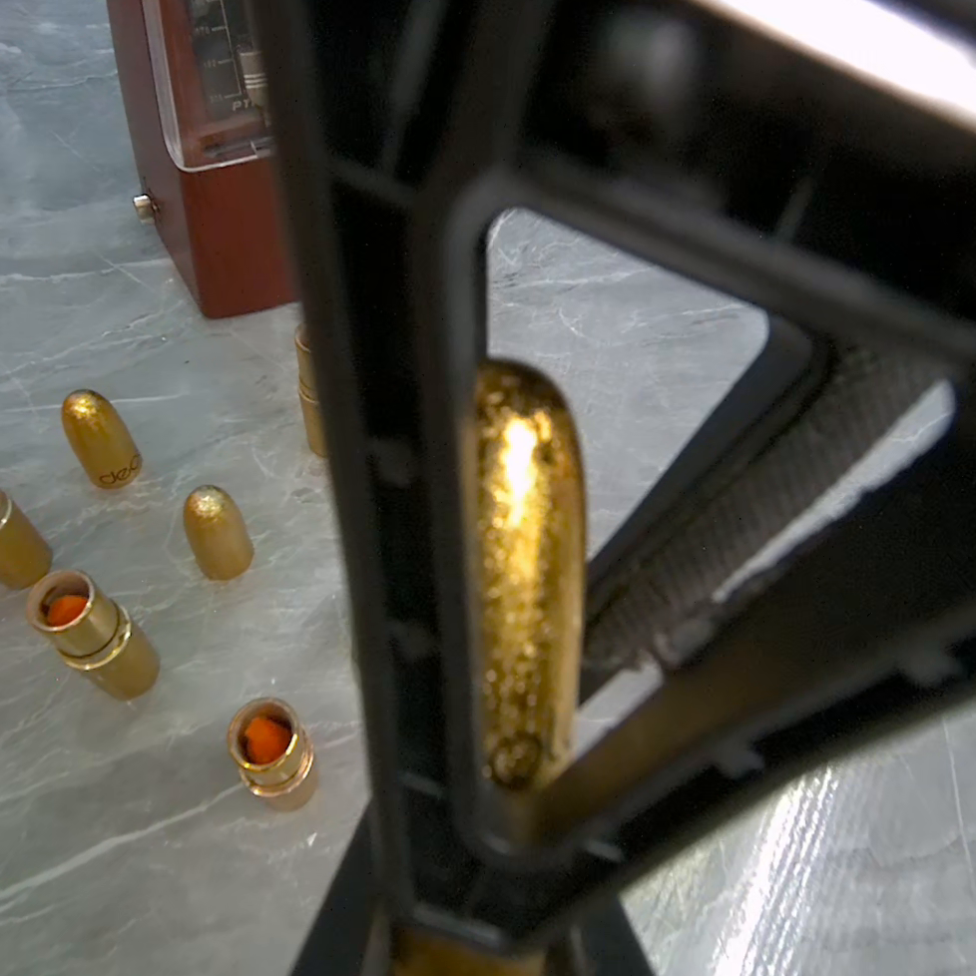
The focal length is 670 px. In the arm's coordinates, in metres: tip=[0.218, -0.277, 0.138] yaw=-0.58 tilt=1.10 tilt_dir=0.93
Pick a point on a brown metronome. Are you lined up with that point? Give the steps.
Brown metronome: pixel (201, 200)
Where the gripper would land, going straight down: (473, 824)
Error right in the picture ≈ -0.100 m
Error up in the picture ≈ 0.212 m
Picture right, in the arm's axes = (cos(yaw), sin(yaw)) = (cos(-0.58), sin(-0.58)) = (0.836, -0.548)
Picture up, in the arm's axes = (-sin(yaw), cos(yaw)) = (0.548, 0.836)
Move = error right × picture right + error up × picture up = -0.100 × (0.836, -0.548) + 0.212 × (0.548, 0.836) = (0.033, 0.232) m
New position = tip + move = (0.218, -0.277) + (0.033, 0.232) = (0.251, -0.045) m
Length of the move = √(0.033² + 0.232²) = 0.234 m
Lined up (within 0.02 m)? 0.234 ≥ 0.02, so no
